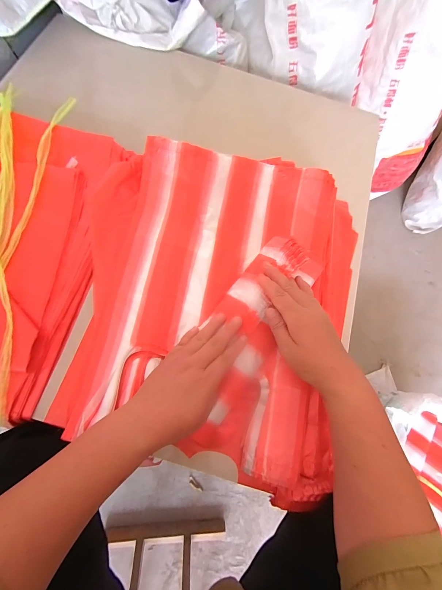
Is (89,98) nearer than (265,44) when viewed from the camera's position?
Yes

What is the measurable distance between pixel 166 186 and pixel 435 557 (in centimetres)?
53.7

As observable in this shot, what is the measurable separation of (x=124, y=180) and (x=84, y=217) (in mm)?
93

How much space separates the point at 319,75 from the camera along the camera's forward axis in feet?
2.060

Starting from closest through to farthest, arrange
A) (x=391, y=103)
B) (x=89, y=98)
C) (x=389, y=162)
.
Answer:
(x=89, y=98) < (x=391, y=103) < (x=389, y=162)

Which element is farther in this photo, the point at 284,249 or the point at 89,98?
the point at 89,98

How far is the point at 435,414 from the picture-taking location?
629mm

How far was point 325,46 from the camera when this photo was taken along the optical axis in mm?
588

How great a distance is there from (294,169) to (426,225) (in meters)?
0.932

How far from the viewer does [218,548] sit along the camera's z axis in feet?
2.221

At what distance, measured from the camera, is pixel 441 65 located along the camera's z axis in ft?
2.012

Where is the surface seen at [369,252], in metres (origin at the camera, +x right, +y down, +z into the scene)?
(0.605, -0.175, 1.002)

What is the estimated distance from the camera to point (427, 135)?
777 mm

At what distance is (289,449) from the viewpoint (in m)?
0.332

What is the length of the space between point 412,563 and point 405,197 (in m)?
1.204

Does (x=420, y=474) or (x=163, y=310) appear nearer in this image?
(x=163, y=310)

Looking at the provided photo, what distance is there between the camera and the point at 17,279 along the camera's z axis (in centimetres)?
38.3

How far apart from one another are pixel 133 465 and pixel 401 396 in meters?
0.685

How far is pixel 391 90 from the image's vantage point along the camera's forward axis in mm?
681

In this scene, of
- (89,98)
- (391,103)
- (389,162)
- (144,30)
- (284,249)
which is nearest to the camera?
(284,249)

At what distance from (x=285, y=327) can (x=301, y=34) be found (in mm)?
714

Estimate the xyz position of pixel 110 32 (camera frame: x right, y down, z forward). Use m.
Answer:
(-0.247, -0.587, 0.552)

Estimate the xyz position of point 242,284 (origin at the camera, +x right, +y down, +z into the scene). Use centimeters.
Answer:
(3.1, -1.6, 36.0)
